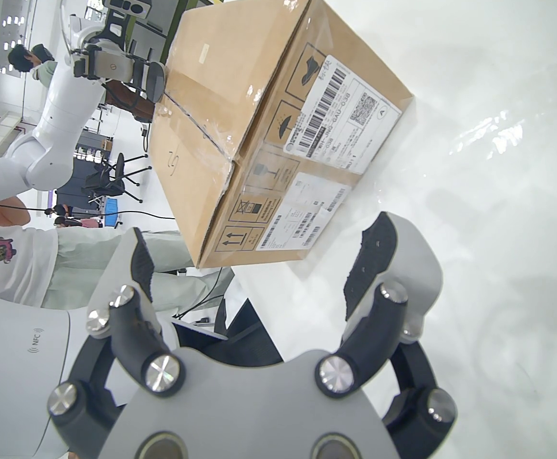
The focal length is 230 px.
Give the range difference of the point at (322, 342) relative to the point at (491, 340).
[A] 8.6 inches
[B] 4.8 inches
B

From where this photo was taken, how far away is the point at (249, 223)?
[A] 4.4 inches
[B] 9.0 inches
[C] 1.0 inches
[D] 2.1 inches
B

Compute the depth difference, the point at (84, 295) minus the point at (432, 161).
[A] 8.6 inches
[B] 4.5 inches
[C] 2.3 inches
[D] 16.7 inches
D

